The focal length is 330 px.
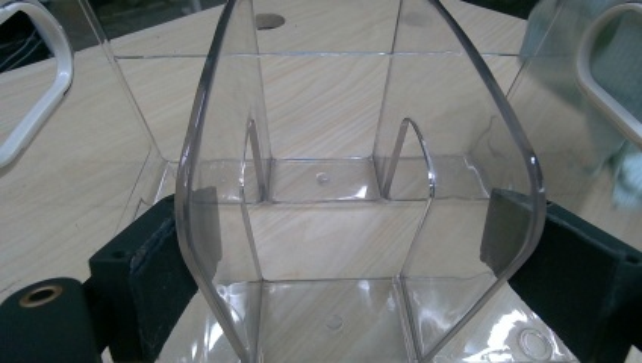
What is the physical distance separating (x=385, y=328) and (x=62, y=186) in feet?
0.779

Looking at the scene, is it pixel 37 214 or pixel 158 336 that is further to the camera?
pixel 37 214

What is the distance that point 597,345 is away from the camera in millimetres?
61

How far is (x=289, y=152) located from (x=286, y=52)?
0.160 metres

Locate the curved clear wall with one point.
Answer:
(326,114)

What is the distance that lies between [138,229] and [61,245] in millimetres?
182

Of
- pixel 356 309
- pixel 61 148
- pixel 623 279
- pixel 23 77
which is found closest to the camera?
pixel 623 279

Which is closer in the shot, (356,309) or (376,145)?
(356,309)

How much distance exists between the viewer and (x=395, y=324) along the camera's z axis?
0.173m

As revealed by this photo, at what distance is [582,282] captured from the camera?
63mm

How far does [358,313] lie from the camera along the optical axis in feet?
0.578

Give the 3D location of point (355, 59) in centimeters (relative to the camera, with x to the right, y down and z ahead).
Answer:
(3.6, -13.2, 35.3)

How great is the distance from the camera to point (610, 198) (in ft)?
0.746

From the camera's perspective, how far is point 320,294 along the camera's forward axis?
0.601ft

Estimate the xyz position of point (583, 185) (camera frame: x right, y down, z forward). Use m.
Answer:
(0.189, 0.002, 0.235)

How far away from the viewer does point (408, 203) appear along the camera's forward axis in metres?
0.226

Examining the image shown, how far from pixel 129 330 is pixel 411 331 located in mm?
146

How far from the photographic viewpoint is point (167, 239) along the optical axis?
0.069 m
